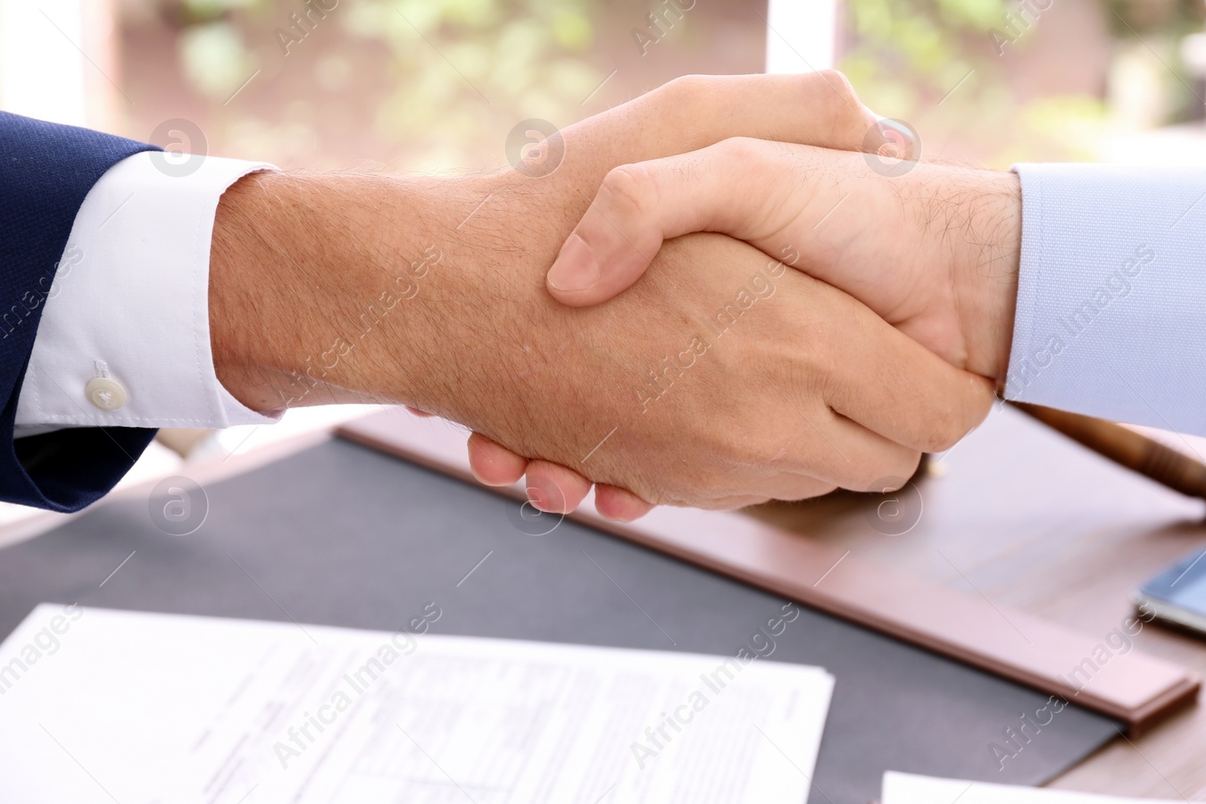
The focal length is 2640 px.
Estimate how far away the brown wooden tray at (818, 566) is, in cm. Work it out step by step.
Edge pixels: (358, 419), (1176, 701)
Actual size: about 21.7 cm
Size in pixels = sqrt((1176 - 358)^2 + (701 - 419)^2) = 865 px
Distance from the camera = focal length * actual size / size in pixels = 2640 * 21.7 / 865 = 66.2 cm
